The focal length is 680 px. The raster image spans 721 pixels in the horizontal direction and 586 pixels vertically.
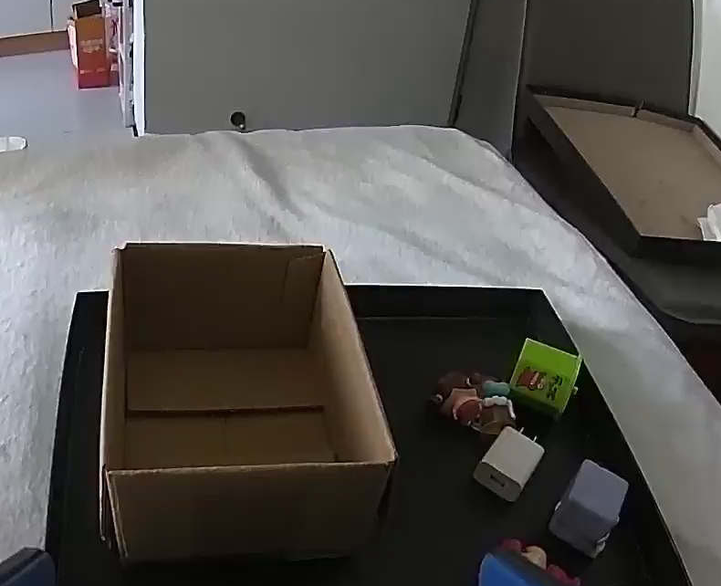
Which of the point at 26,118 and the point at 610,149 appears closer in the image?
the point at 610,149

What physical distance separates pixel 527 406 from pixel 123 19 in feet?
5.428

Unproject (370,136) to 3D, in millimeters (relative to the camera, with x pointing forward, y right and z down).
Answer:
(847, 15, -199)

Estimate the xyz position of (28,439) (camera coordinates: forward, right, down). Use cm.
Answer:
(38.9, -21.1, 9.0)

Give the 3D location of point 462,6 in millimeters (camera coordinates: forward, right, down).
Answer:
(1706, 289, -774)

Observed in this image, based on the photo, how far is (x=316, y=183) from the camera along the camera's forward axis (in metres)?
0.743

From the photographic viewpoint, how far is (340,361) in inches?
15.93

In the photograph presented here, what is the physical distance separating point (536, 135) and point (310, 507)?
0.732 m

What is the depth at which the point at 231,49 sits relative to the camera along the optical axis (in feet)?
5.193

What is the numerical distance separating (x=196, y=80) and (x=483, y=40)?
0.754 m

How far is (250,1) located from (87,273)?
118.5cm

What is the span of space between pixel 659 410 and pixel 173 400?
0.381 meters

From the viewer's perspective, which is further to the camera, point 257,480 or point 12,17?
point 12,17

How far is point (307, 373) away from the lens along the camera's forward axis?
45.5 centimetres

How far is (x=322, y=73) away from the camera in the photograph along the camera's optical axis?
170.4 cm

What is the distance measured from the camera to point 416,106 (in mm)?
1851

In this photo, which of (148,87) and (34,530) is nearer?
(34,530)

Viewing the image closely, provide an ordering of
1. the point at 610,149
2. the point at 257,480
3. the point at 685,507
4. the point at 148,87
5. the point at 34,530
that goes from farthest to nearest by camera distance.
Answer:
1. the point at 148,87
2. the point at 610,149
3. the point at 685,507
4. the point at 34,530
5. the point at 257,480

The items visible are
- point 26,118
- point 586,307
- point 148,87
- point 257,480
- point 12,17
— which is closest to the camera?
point 257,480

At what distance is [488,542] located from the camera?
15.36 inches

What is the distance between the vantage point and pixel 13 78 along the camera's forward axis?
6.930 feet

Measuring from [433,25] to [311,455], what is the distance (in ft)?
5.117

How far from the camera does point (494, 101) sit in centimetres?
172.4
